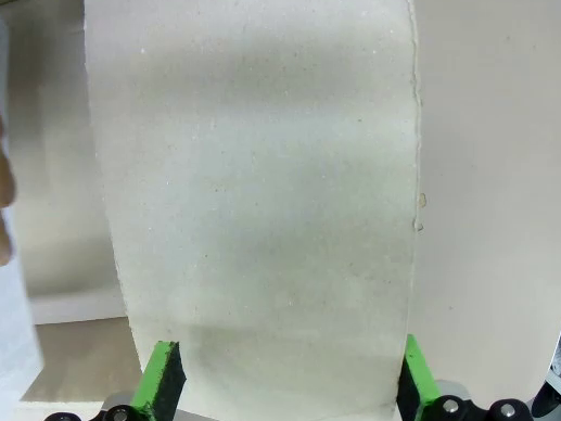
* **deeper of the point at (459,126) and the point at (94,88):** The point at (459,126)
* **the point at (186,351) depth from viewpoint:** 6 inches
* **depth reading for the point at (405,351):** 5 inches
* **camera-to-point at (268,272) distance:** 5 inches
